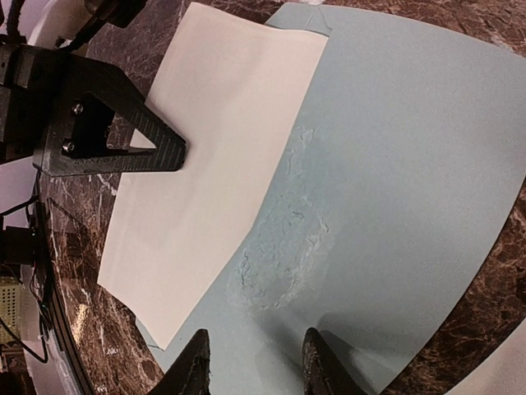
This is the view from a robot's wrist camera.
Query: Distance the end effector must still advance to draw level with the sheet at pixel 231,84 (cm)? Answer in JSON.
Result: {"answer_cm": 8}
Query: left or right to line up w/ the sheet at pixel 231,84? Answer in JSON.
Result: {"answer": "left"}
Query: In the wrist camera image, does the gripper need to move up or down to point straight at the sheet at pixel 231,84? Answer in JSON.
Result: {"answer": "up"}
